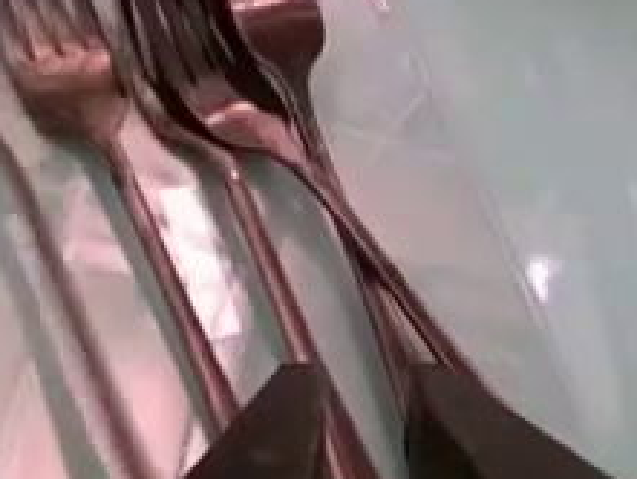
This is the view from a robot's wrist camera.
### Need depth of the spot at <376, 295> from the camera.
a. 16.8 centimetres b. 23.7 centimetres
b.

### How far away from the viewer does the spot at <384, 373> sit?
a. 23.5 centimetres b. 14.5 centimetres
a.

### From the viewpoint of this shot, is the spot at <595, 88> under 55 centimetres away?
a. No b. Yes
b.

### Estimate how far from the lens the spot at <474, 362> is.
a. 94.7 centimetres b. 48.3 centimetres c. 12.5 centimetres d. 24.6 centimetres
d.

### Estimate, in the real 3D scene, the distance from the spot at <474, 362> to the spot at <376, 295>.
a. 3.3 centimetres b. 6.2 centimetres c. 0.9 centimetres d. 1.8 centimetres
a.

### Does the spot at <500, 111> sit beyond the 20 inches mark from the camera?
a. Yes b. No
b.

